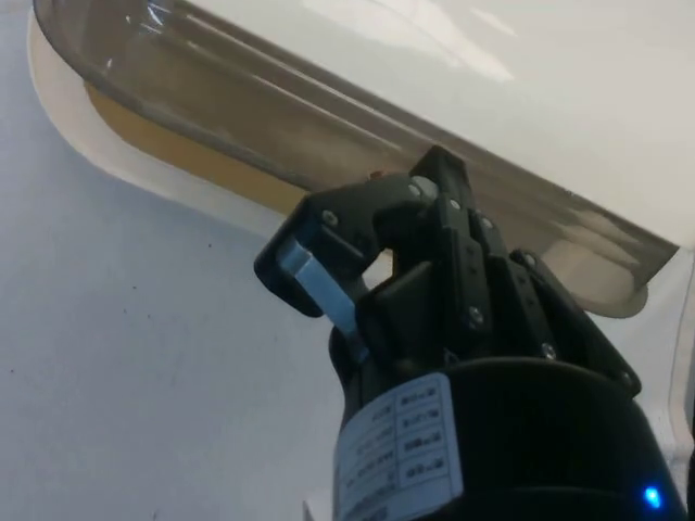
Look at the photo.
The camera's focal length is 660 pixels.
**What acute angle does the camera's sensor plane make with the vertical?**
about 61°

